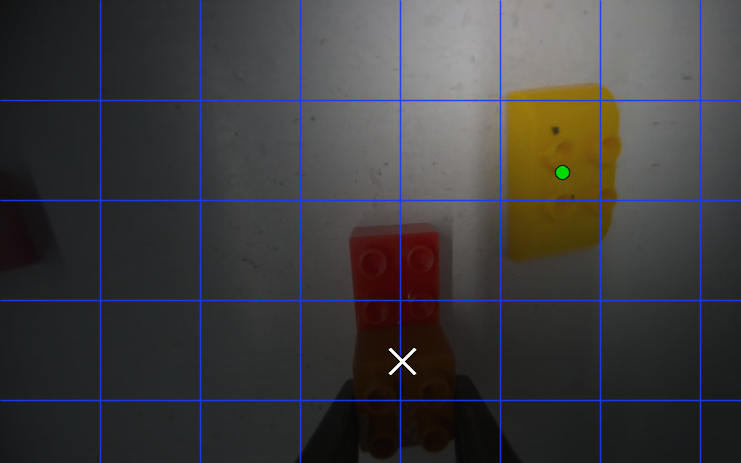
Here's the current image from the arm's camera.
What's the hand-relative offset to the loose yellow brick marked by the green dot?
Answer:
2.3in right, then 2.6in up, then 1.2in forward
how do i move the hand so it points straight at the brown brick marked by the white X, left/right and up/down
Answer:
0.0in right, then 0.8in up
